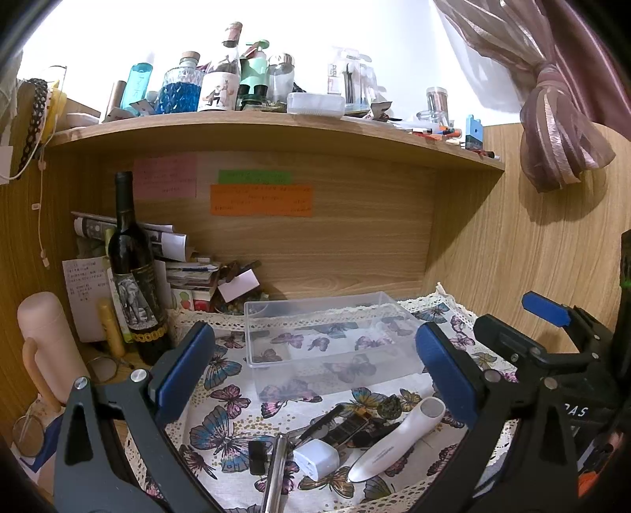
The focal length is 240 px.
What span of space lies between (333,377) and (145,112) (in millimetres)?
425

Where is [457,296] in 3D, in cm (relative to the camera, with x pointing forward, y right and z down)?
(47.8, 32.0, 9.4)

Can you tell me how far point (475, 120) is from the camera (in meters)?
0.356

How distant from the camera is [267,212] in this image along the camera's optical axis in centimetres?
46.7

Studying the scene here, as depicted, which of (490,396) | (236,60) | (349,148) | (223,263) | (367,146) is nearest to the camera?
(490,396)

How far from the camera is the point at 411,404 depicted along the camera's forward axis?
0.861 ft

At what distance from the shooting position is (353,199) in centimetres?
50.5

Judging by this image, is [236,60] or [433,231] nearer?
[236,60]

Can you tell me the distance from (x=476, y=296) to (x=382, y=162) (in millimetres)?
354

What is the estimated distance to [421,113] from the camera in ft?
1.285

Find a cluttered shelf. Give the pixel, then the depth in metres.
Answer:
[275,121], 0.231 metres

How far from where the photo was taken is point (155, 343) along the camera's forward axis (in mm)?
286

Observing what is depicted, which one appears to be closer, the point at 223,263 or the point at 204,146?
the point at 204,146

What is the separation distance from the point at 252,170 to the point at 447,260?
47.2cm

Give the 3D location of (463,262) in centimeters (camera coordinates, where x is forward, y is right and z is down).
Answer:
(46.5, 32.4, 1.5)

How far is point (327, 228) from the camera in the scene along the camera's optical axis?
1.670 feet

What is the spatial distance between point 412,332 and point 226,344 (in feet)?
0.987

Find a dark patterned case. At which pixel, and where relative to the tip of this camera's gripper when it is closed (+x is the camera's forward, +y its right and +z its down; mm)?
(347, 428), offset (90, 35, 160)

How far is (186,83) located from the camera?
21.9 centimetres

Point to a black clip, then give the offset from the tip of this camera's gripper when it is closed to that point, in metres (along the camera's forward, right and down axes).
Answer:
[259, 458], offset (0.049, -0.058, 0.174)

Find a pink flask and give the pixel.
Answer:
(47,343)

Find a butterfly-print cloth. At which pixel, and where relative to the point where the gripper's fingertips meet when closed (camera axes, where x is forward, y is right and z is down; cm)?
(233,399), offset (12.6, -10.5, 14.9)

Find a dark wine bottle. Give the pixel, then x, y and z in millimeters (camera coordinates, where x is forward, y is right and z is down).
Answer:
(133, 283), at (252, -241, 37)
